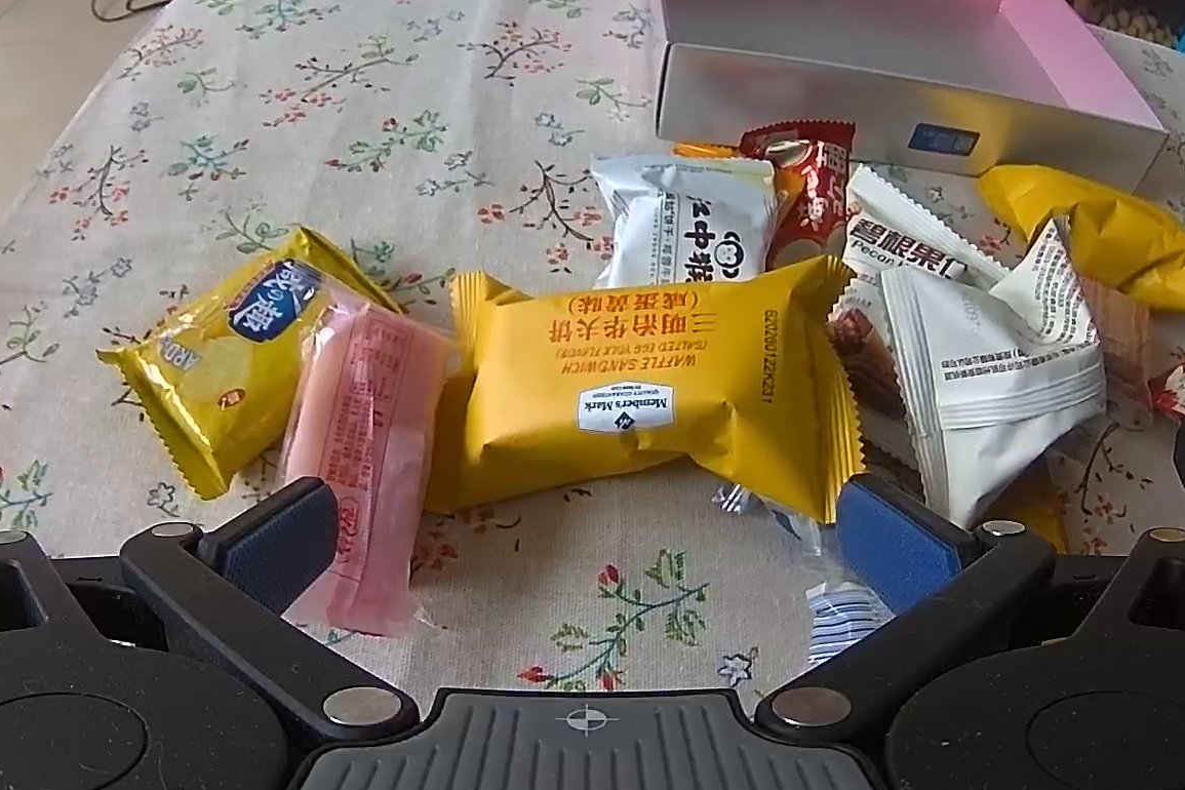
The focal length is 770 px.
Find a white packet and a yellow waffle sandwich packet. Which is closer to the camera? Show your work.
White packet: pixel (693, 222), depth ≈ 24.1 cm
Yellow waffle sandwich packet: pixel (567, 388), depth ≈ 19.3 cm
Comparison: 19.3 < 24.1
Closer to the camera: yellow waffle sandwich packet
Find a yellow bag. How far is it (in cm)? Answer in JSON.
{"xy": [1127, 244], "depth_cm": 24.8}
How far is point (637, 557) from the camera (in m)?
0.201
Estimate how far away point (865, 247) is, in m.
0.227
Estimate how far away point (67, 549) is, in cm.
18.3
